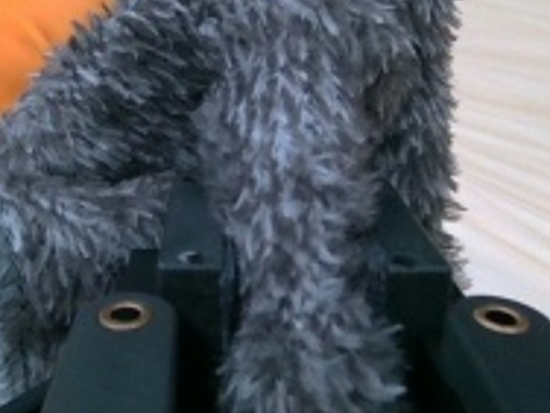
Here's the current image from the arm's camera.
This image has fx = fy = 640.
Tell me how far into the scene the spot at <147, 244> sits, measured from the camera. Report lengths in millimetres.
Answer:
~94 millimetres
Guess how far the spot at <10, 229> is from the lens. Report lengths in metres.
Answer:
~0.087 metres
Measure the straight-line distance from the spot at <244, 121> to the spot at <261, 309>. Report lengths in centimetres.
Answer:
~2.5 centimetres
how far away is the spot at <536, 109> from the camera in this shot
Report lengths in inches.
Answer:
~10.5 inches
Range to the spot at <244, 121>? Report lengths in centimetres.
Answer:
~8.5 centimetres
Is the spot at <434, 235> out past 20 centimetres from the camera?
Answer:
Nope
